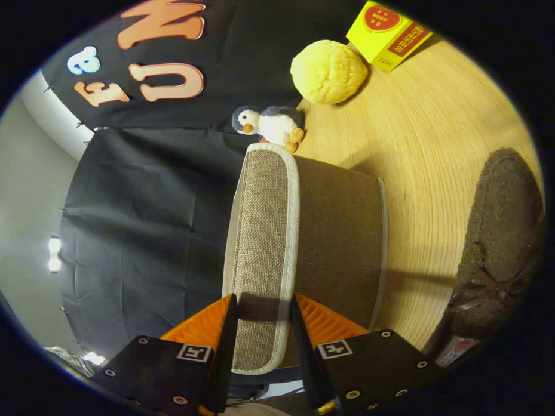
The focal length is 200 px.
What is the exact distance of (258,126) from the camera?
1.664ft

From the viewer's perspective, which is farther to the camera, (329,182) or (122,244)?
(122,244)

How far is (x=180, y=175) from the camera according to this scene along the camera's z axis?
926 mm

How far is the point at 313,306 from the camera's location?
0.368ft

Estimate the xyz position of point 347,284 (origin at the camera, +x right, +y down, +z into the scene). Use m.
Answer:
(0.070, 0.083, 0.168)

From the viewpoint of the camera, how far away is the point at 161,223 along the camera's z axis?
2.762ft

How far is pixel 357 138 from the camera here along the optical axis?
0.30m

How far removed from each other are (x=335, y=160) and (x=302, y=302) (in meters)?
0.32

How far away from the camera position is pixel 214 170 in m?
0.99

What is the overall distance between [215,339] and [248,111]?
0.56 metres

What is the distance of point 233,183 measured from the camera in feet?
3.25

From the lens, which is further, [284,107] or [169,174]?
[169,174]

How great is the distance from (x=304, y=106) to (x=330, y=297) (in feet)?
1.96

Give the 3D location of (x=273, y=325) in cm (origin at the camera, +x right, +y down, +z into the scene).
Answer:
(-0.1, 9.6, 11.7)

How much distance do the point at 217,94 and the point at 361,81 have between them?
2.191 feet

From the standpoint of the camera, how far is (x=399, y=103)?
19.6 centimetres

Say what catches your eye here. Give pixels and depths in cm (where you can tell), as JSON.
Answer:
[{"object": "yellow fluffy ball", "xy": [328, 71]}, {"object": "storage box", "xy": [339, 243], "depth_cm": 17.4}, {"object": "yellow carton", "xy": [387, 33]}, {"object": "wooden table", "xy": [440, 142]}, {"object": "dark brown fuzzy shoe", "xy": [504, 232]}, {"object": "small penguin plush", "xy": [270, 124], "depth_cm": 49.7}]

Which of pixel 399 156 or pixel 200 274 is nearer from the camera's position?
pixel 399 156
